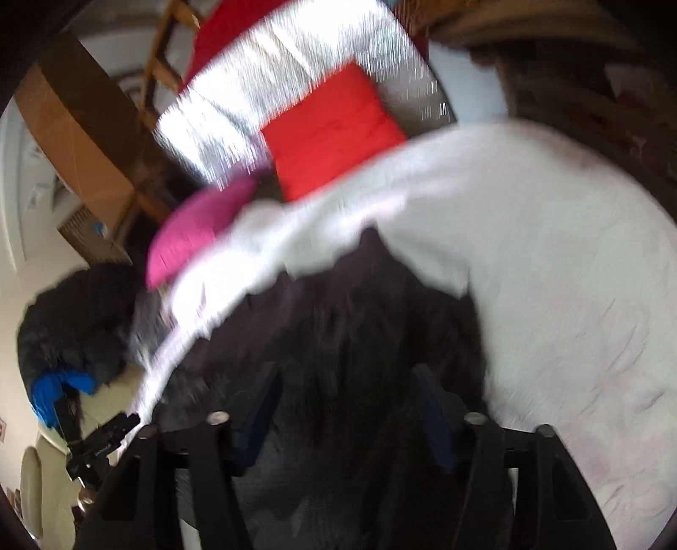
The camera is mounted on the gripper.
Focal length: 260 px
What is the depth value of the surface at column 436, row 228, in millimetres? 307 mm.
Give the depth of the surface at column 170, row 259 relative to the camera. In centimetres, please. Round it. 65 cm.
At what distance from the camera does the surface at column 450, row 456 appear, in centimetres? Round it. 6 cm.
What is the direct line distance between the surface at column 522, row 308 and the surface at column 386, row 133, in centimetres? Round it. 56 cm.
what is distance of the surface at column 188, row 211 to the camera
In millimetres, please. 659 mm.
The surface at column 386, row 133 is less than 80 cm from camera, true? Yes.
